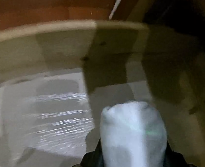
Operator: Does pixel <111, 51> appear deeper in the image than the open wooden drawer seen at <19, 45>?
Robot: yep
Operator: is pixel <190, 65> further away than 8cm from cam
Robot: yep
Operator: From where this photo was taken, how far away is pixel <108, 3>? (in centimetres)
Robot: 66.0cm.
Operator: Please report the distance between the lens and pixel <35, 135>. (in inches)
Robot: Roughly 5.5in from the viewpoint.
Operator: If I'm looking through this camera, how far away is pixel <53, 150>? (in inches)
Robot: Somewhere near 5.5in.
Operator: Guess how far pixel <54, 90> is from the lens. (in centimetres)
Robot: Depth: 16.5cm.
